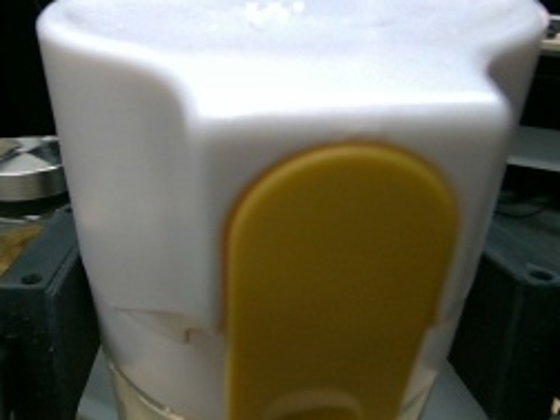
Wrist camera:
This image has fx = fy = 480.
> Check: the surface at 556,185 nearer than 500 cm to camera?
Yes.
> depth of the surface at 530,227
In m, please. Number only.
2.142
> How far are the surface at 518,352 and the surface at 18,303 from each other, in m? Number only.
0.075
